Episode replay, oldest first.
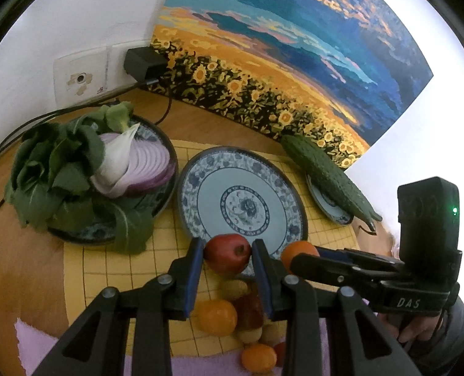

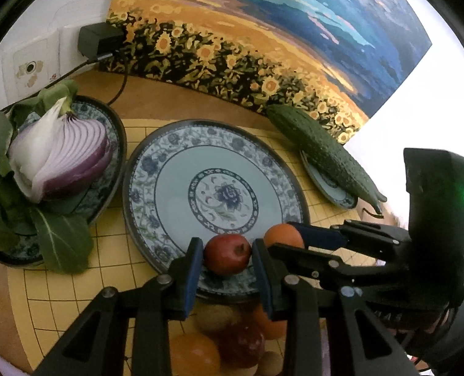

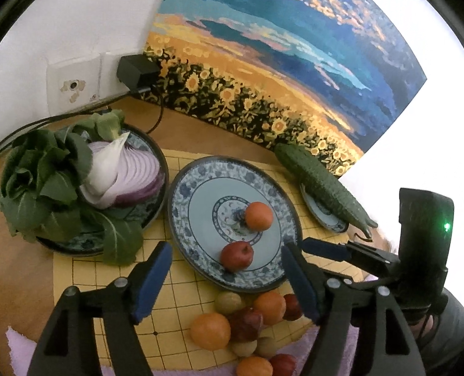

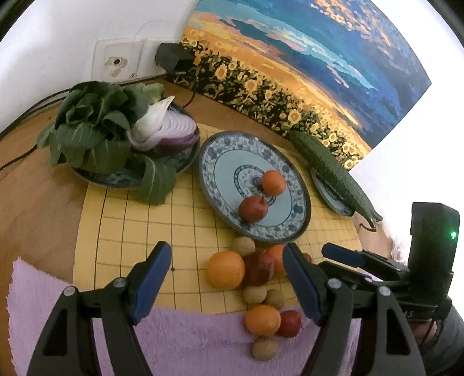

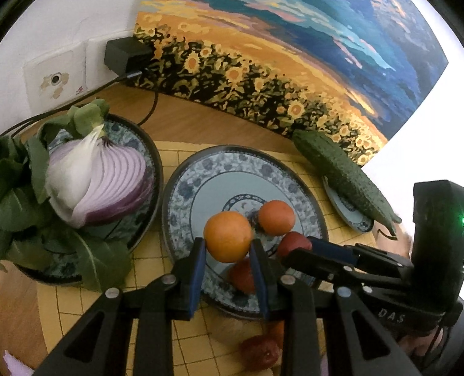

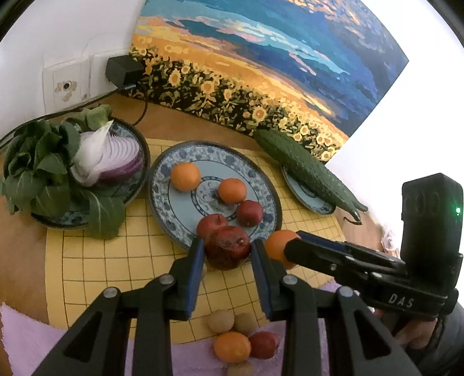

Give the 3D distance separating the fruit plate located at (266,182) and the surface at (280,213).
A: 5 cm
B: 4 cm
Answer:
A
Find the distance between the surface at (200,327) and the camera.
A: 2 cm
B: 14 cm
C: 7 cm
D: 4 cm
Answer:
B
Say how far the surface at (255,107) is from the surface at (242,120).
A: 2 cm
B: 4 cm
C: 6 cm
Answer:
B
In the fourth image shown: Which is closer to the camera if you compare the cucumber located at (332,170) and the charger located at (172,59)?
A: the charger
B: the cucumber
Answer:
A
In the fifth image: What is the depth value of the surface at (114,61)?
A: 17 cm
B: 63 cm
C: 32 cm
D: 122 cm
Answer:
A
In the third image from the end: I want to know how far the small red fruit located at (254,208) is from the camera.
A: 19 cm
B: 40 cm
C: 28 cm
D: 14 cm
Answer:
A
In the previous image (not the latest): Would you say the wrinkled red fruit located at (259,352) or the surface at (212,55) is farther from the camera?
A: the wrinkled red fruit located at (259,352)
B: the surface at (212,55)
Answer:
B
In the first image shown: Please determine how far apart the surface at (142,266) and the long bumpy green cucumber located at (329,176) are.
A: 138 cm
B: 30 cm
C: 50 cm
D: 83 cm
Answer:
B
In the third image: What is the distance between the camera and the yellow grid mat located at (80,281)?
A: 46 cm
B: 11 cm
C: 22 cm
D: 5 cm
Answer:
B
